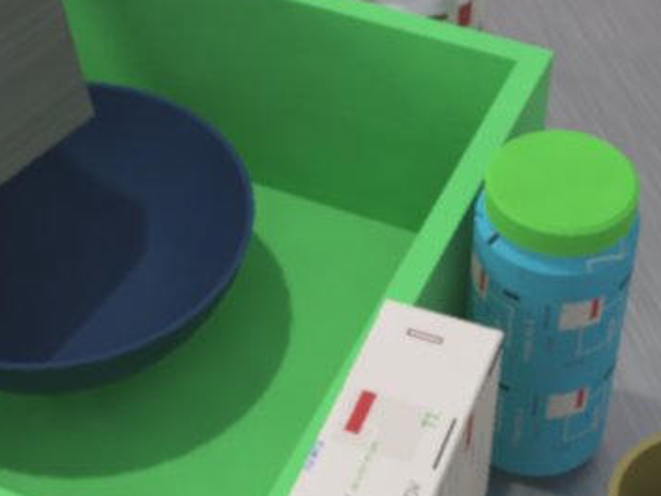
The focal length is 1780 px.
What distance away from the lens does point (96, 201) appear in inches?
32.49

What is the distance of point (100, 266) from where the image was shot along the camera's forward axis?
810 mm

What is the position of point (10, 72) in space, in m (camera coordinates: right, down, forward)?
(-0.129, -0.071, 0.714)

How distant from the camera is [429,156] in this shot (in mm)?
795

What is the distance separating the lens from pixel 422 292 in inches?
25.50

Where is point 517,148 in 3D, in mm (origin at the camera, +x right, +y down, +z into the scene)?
(70, -37, 664)

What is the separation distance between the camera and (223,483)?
729 millimetres

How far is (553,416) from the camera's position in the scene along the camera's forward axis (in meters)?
0.703

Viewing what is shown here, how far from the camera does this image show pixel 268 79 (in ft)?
2.638

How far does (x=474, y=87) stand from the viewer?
0.757m

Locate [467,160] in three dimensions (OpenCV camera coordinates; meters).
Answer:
(0.053, -0.034, 0.695)

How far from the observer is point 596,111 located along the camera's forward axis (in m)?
0.898
